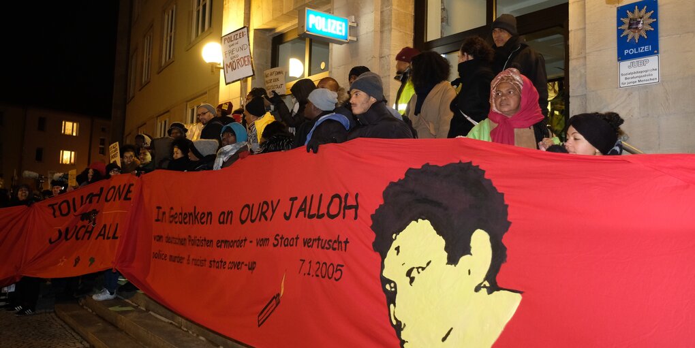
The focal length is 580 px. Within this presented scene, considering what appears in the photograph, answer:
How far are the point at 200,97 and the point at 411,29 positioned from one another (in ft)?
30.4

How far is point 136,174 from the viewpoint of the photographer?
7414 mm

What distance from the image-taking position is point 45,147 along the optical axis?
60.0 metres

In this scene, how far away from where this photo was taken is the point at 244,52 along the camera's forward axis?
10.4 m

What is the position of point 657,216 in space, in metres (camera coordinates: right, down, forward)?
(1.31, 0.18, 2.45)

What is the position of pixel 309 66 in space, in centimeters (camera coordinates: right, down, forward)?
(-83, -236, 1269)

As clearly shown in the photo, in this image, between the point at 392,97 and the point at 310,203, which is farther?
the point at 392,97

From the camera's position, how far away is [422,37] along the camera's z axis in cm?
939

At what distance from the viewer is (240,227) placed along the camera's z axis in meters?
5.18

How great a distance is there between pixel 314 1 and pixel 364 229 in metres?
8.50

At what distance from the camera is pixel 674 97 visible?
521 centimetres

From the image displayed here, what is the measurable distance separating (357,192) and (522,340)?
160cm

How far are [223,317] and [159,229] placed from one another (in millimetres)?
1993

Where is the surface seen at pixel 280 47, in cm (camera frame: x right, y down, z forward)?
(-157, -296, 1353)

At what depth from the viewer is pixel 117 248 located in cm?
703

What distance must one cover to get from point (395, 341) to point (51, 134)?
65313mm

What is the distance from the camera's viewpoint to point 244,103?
36.7 ft

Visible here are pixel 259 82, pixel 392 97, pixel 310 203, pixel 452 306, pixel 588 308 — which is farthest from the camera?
pixel 259 82

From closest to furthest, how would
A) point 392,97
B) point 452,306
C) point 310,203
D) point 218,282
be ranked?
point 452,306, point 310,203, point 218,282, point 392,97

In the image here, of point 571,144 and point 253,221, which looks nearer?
point 571,144

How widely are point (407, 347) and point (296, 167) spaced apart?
1.93 m

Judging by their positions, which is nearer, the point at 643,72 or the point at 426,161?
the point at 426,161

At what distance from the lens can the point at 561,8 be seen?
712 cm
